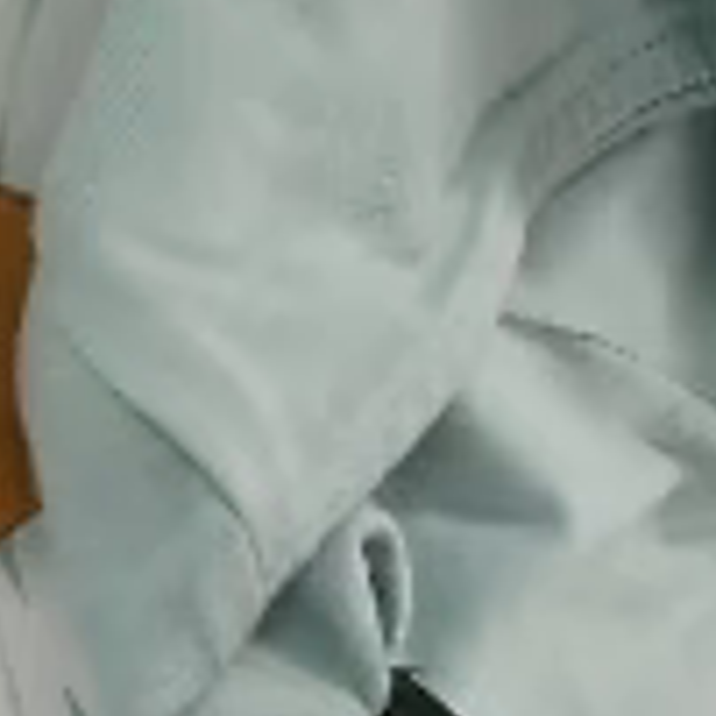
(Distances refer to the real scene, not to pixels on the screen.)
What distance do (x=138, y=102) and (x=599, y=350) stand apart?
79 millimetres

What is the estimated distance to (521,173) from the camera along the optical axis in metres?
0.198

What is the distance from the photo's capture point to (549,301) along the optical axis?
21.0cm

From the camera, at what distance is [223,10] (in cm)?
16.7

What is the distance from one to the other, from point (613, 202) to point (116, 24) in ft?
0.240

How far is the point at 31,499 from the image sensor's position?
0.587 feet

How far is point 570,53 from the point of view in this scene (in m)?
0.199

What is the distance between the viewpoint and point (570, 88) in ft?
0.657

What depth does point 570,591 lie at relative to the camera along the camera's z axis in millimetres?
230

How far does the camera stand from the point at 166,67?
16.5cm

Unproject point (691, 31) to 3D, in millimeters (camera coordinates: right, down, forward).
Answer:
(39, -38, 203)

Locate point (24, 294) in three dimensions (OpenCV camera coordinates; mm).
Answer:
(-33, -6, 171)

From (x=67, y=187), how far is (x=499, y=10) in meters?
0.056

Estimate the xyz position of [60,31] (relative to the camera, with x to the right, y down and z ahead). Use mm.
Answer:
(-29, -31, 167)

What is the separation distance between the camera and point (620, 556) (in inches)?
9.24
